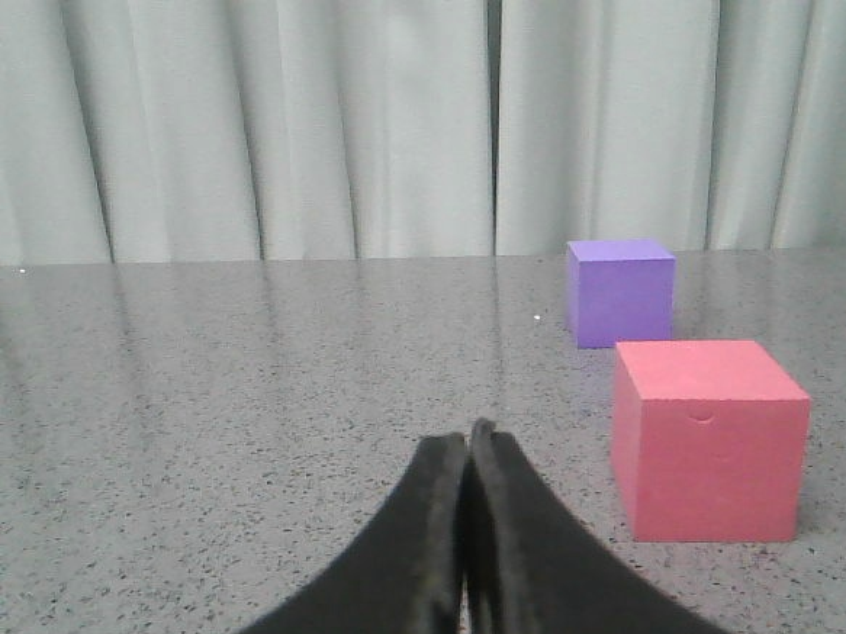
**Scanning the photo from top to bottom, which of the pink cube at (x=711, y=417) or the purple cube at (x=620, y=279) would you reach last?**
The pink cube.

**If x were measured leftward from the right edge, which of the purple cube at (x=620, y=279) and the image centre would have the higher x, the object or the centre?**
The centre.

**If the purple cube at (x=620, y=279) swapped spots with whatever lies at the centre of the frame, would the purple cube at (x=620, y=279) head right or left?**
Left.

